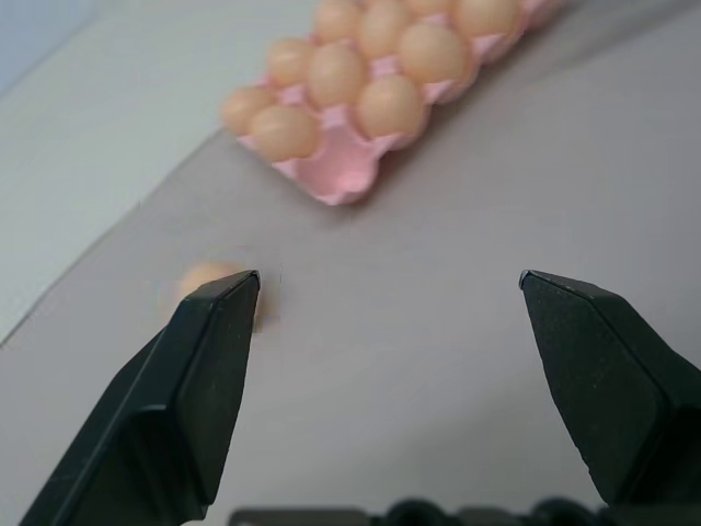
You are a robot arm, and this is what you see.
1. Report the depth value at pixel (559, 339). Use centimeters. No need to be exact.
It's about 9 centimeters away.
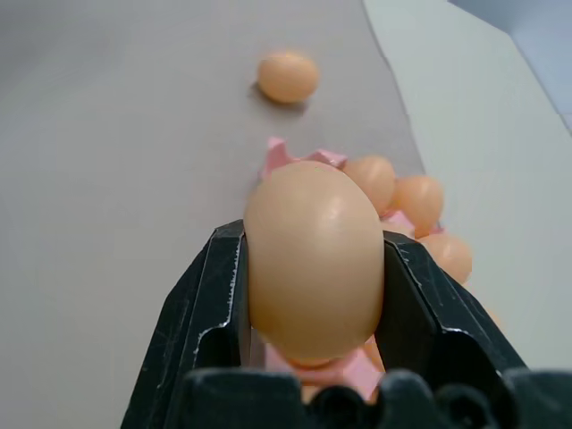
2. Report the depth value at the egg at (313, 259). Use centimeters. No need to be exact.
It's about 8 centimeters away.
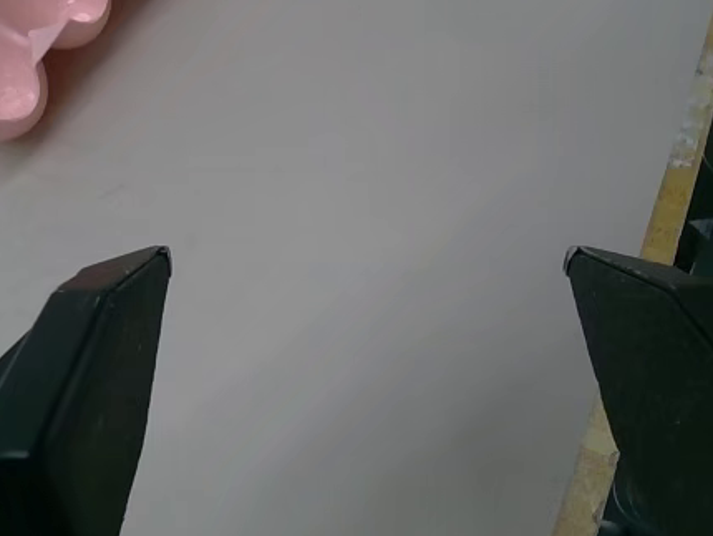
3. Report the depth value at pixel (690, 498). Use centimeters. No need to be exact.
It's about 8 centimeters away.
